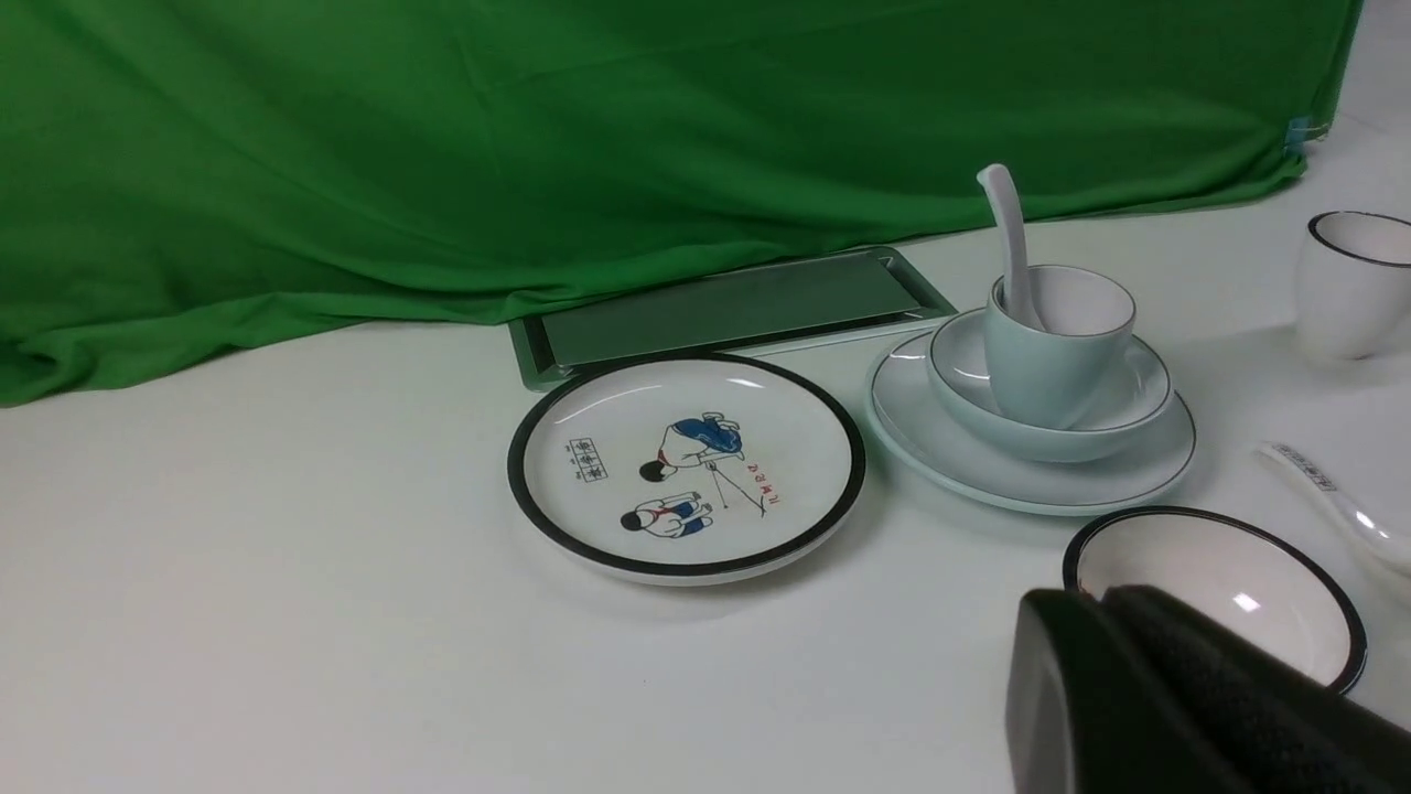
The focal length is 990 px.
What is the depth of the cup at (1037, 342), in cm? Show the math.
Physical size: about 7.0 cm
Edge pixels: (983, 329), (1118, 361)
Size in pixels = sqrt((1118 - 983)^2 + (361 - 329)^2) = 139 px
Depth = focal length * physical size / size in pixels = 990 * 7.0 / 139 = 49.9 cm
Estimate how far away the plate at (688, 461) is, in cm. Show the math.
Physical size: about 18.6 cm
Edge pixels: (508, 470), (864, 470)
Size in pixels = 864 - 508 = 356 px
Depth = focal length * physical size / size in pixels = 990 * 18.6 / 356 = 51.7 cm
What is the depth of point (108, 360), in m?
0.620
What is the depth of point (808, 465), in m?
0.543
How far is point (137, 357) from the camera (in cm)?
62.5
